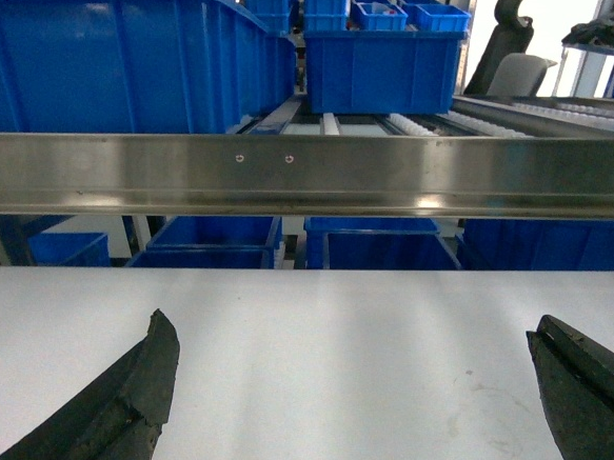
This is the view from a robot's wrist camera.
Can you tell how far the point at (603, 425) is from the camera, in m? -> 0.072
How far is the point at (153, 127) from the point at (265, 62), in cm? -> 41.5
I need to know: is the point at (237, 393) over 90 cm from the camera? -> Nope.
